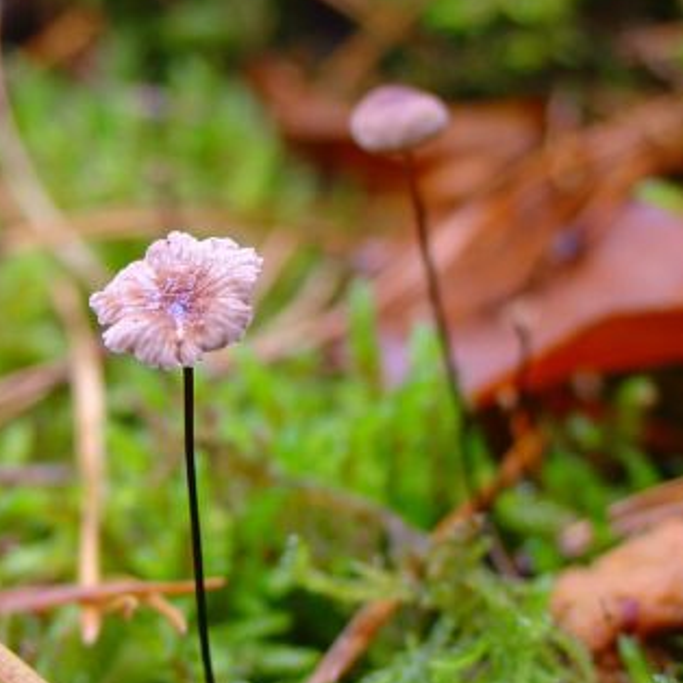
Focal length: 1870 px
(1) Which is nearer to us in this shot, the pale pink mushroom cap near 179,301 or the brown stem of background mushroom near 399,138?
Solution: Looks like the pale pink mushroom cap.
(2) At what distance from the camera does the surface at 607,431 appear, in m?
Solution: Depth: 0.139 m.
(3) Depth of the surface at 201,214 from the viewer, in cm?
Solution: The camera is 17.8 cm from the surface at 201,214.
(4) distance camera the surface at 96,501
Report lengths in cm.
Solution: Looks like 13.8 cm.
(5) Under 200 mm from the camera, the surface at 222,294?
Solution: yes
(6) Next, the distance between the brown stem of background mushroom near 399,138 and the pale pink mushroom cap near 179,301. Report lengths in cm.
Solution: Around 3.1 cm, point to point.
